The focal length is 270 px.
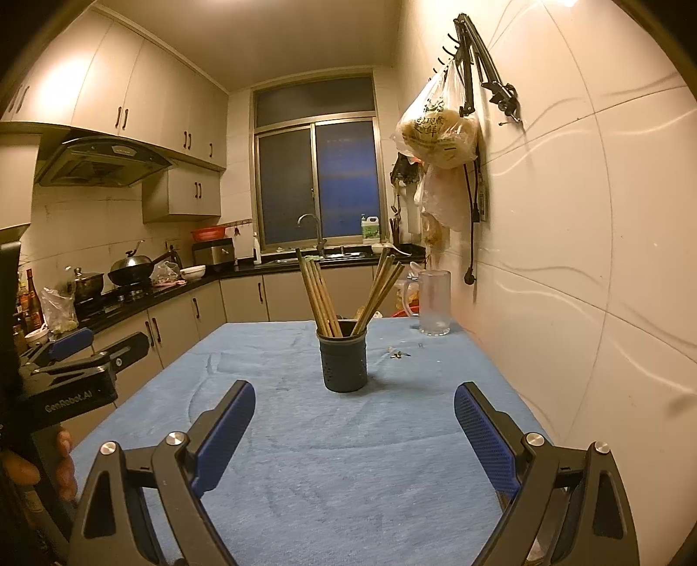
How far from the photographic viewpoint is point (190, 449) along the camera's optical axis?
65mm

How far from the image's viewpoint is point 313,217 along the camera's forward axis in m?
2.195

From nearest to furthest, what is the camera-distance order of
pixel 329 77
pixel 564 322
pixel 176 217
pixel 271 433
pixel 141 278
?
pixel 271 433 → pixel 564 322 → pixel 141 278 → pixel 176 217 → pixel 329 77

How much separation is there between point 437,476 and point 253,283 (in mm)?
1702

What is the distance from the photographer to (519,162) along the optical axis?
440 millimetres

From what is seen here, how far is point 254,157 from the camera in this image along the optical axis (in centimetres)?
203.2

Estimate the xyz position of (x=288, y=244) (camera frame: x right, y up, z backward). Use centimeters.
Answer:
(-56.7, 54.7, -226.8)

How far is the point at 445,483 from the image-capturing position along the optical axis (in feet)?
0.748

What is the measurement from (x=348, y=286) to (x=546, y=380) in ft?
4.516

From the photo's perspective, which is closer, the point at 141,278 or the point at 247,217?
the point at 141,278

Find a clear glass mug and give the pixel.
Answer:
(429, 303)

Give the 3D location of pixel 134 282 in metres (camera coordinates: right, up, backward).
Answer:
(-1.226, 0.137, -1.131)

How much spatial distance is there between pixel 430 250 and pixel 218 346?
3.994 ft

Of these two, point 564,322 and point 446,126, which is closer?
point 564,322

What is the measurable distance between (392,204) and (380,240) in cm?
32.5

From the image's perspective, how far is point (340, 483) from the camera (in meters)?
0.241

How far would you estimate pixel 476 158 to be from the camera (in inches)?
25.09

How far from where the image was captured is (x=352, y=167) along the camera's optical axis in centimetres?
205.9
